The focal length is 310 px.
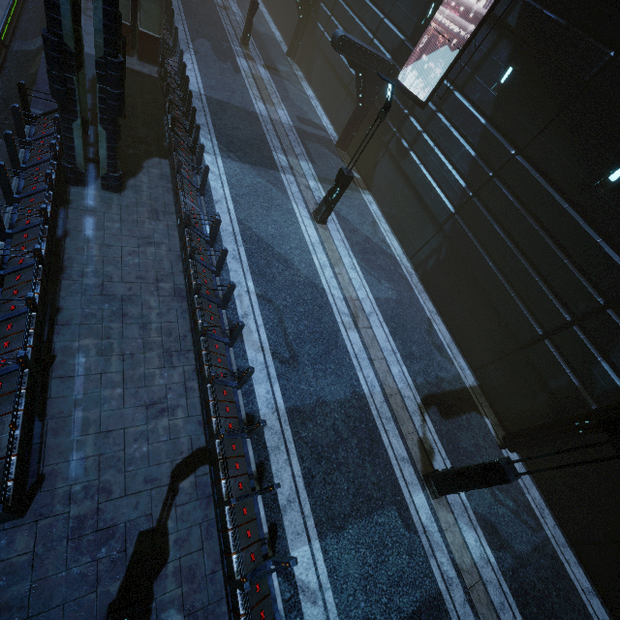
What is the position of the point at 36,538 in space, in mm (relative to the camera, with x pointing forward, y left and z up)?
(5027, 4438, -3700)

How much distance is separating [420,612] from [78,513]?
7.46 meters

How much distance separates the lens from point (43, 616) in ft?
15.2

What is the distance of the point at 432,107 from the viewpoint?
559 inches

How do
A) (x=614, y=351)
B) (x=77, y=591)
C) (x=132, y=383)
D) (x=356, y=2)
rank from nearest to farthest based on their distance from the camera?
(x=77, y=591) → (x=132, y=383) → (x=614, y=351) → (x=356, y=2)

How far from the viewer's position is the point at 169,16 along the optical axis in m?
17.4

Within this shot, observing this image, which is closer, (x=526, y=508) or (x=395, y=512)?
(x=395, y=512)

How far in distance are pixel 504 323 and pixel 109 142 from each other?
14120 millimetres

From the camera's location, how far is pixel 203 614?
5410 millimetres

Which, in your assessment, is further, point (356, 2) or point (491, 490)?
point (356, 2)

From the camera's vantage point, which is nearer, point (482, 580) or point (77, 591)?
point (77, 591)

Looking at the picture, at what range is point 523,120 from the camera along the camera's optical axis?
11188 millimetres

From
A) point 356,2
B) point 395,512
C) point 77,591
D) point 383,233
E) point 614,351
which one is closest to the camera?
point 77,591

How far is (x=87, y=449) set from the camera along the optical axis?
5922 millimetres

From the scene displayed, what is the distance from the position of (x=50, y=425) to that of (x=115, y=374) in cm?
139

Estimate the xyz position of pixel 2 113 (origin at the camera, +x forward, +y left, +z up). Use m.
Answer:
(10.45, 10.36, 6.61)

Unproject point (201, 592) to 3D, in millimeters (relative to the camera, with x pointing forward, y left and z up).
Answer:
(5547, 1950, -5053)

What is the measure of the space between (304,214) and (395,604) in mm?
12828

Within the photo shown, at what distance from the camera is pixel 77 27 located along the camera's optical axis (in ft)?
26.7

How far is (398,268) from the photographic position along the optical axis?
14.7 meters

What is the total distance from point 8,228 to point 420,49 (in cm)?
1835

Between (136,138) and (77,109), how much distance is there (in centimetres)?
422

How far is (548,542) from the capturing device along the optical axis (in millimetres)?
9703
